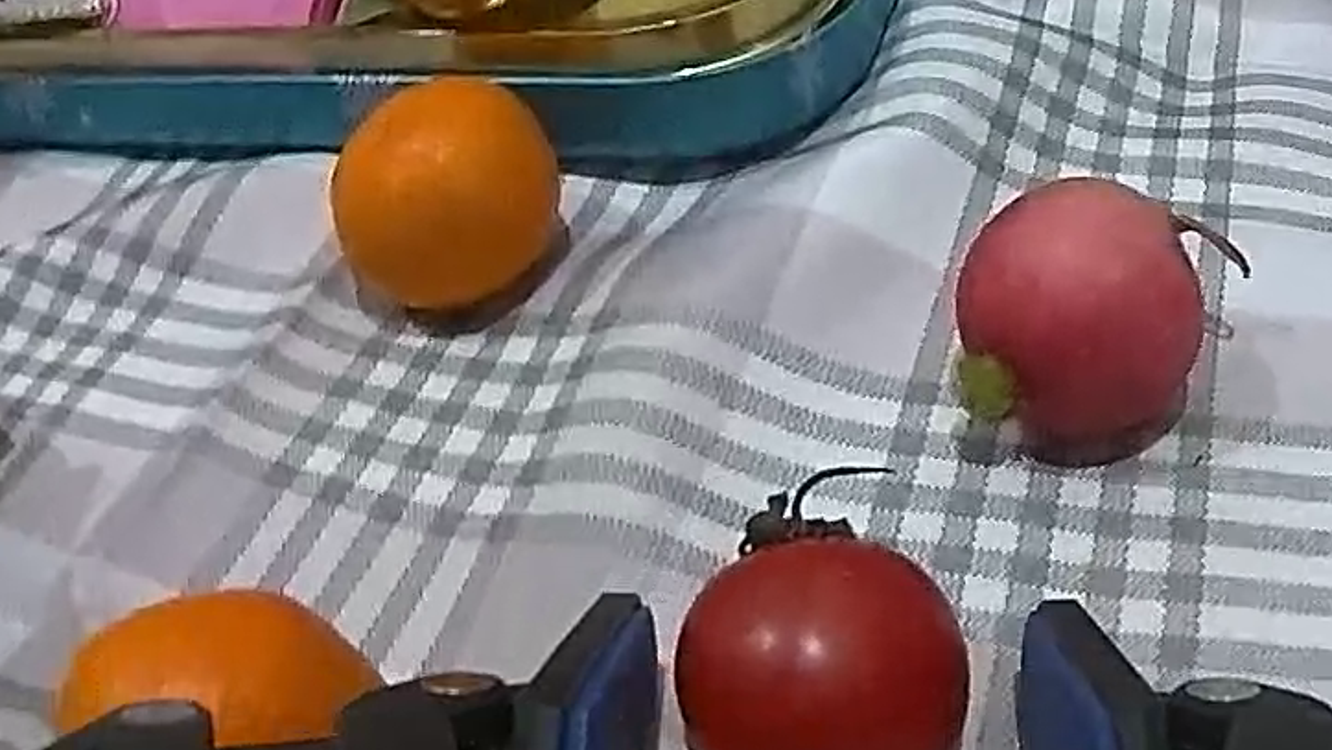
To reach the red tomato at (820, 682), the pink radish would have to move horizontally in the image, toward the left.
Vertical direction in the photo, the red tomato at (820, 682) to the pink radish: up.
